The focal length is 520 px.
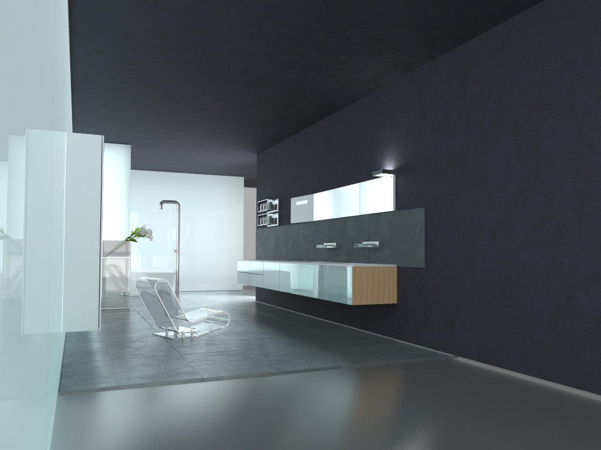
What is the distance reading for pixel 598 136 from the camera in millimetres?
4626

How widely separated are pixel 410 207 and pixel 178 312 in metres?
3.68

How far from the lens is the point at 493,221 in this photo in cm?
578

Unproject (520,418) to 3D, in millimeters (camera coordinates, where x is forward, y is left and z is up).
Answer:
(3993, -1686, -1401)

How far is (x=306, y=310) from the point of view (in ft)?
34.1

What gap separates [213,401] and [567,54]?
456cm

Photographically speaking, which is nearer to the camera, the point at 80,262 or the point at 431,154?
the point at 80,262

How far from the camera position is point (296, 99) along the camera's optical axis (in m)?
8.63

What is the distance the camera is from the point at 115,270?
11305mm

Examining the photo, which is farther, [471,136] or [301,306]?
[301,306]

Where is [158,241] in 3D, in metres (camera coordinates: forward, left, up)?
(16.19, 4.43, -0.17)

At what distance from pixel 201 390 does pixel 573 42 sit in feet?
15.6

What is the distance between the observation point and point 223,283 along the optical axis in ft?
55.7

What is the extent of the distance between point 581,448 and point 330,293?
464 cm

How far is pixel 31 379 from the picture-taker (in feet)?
5.80

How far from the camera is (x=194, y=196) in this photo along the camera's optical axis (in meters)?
16.7

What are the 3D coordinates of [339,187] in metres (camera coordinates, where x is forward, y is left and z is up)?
(9.20, -0.69, 0.87)

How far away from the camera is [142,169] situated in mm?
16010

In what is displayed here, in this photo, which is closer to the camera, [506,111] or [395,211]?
[506,111]

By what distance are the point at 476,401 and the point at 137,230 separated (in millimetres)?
8745

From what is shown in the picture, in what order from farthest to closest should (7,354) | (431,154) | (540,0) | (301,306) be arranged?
(301,306), (431,154), (540,0), (7,354)

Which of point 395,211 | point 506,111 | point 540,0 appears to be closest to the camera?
point 540,0

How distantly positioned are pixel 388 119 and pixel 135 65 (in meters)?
3.67
